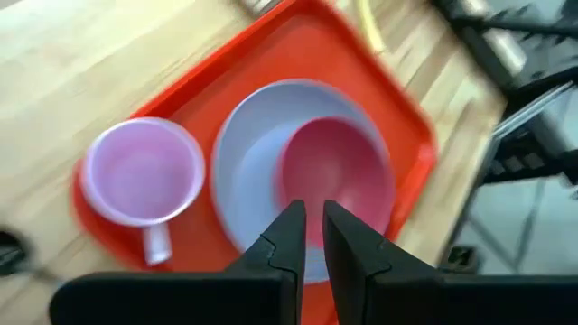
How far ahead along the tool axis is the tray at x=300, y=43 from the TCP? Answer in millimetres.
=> 384 millimeters
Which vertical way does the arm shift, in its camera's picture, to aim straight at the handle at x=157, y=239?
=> down
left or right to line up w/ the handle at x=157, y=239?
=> left
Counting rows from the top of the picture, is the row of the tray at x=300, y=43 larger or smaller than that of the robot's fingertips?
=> smaller
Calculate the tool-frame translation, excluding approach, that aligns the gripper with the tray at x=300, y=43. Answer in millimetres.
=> right: 3 millimeters, up: 77 millimeters
